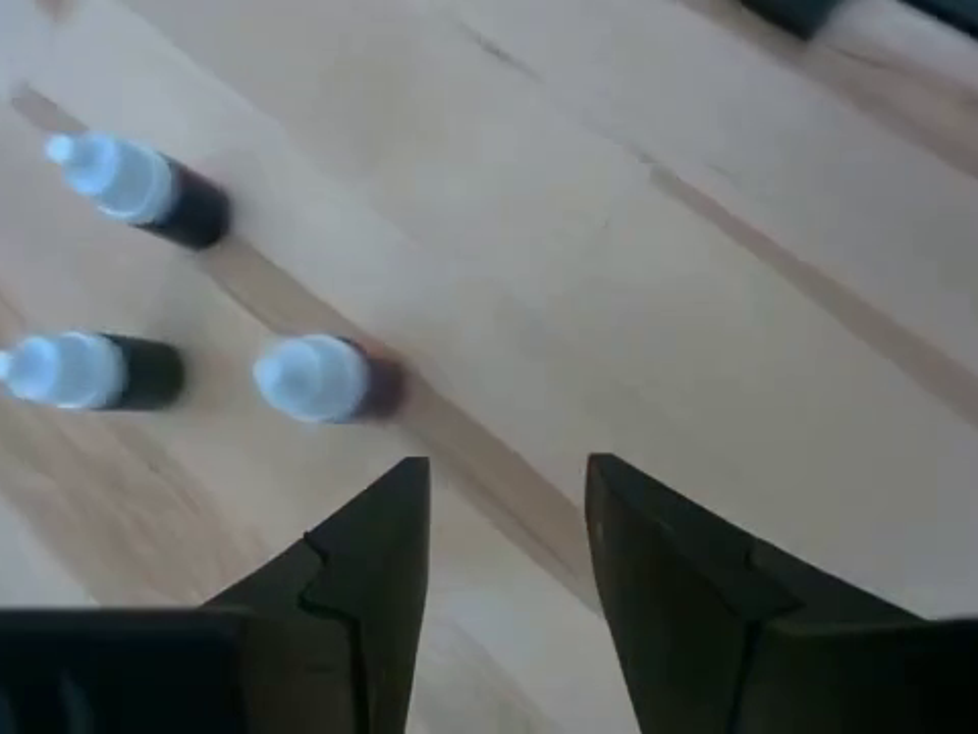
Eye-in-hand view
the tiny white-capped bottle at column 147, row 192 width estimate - 1.8 cm
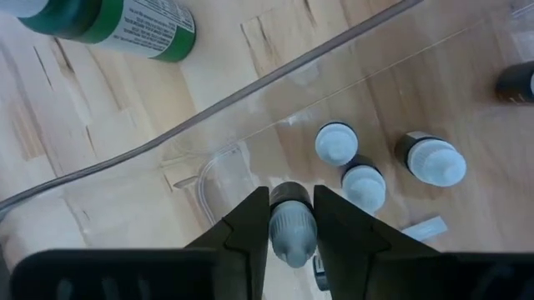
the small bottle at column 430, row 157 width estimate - 1.7 cm
